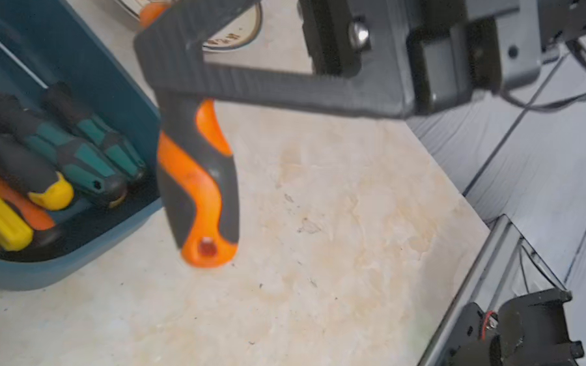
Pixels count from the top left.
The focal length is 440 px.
Question: Let me check the distance from the surface at (83, 155) to the surface at (497, 91).
Answer: approximately 28.2 cm

Question: I want to know how far the surface at (321, 310) is from the surface at (353, 105).
Answer: approximately 33.4 cm

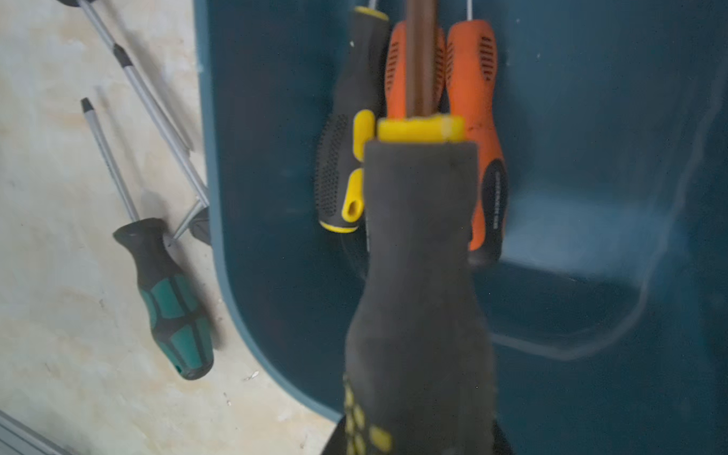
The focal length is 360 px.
Question: Let me check the distance from the surface at (578, 167) to the surface at (134, 214).
Answer: approximately 27.7 cm

Question: I want to know how far the surface at (81, 188) is from the surface at (173, 296).
Answer: approximately 12.2 cm

